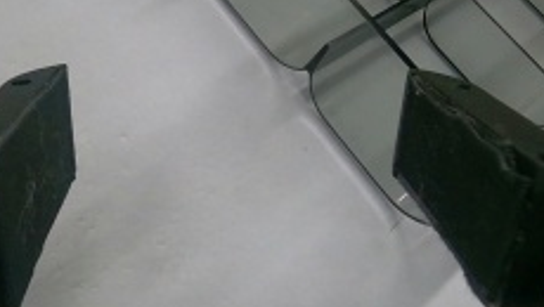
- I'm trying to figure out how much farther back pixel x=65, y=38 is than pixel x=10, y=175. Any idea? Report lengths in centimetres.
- Pixel x=65, y=38 is farther from the camera than pixel x=10, y=175 by 7.9 cm.
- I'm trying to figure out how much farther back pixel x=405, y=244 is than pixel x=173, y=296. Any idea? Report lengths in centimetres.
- Pixel x=405, y=244 is farther from the camera than pixel x=173, y=296 by 3.0 cm.
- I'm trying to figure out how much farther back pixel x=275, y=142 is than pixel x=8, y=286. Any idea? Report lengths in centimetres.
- Pixel x=275, y=142 is farther from the camera than pixel x=8, y=286 by 9.0 cm.
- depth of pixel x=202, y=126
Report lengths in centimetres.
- Pixel x=202, y=126 is at a depth of 15.6 cm.
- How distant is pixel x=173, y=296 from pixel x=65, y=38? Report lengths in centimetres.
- Measured point to point, pixel x=65, y=38 and pixel x=173, y=296 are 8.4 cm apart.
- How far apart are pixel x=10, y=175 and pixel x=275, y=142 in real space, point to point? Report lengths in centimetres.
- Pixel x=10, y=175 and pixel x=275, y=142 sit about 9.9 cm from each other.
